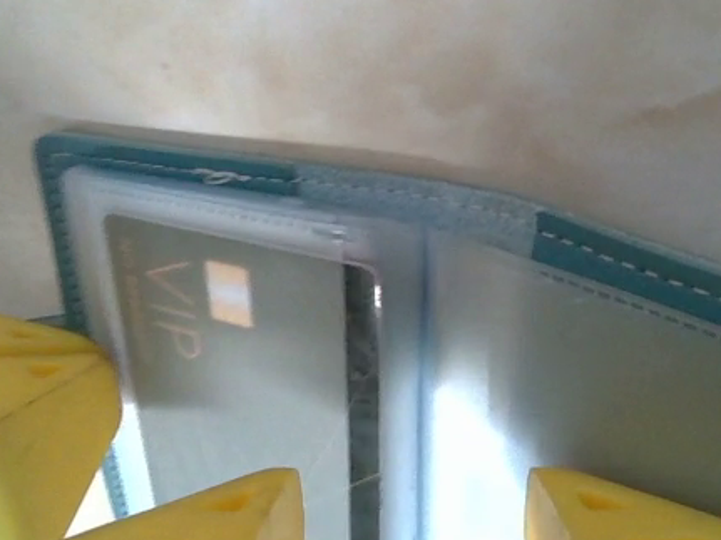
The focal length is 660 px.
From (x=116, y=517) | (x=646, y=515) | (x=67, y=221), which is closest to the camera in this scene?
(x=646, y=515)

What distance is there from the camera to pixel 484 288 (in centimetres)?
9.1

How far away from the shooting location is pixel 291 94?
10.5 centimetres

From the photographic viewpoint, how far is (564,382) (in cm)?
8.8

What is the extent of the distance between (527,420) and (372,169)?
0.146 ft

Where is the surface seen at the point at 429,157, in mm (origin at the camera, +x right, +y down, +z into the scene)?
(10, -17, 98)

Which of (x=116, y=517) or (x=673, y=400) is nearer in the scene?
(x=673, y=400)

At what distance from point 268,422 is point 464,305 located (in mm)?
43

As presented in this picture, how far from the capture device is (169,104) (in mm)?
116

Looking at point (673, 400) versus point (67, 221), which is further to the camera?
point (67, 221)

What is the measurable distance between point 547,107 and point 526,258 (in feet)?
0.068

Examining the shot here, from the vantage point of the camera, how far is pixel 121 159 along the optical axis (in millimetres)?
123

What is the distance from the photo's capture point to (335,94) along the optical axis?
0.331 ft

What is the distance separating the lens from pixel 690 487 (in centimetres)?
8.2

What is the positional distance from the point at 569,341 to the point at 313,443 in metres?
0.048

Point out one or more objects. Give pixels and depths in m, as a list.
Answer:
- blue-grey inner panel (678, 395): 0.081 m
- tabletop (544, 10): 0.083 m

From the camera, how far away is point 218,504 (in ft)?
0.267

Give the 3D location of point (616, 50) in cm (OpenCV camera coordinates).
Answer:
(3.3, -2.8, 8.1)
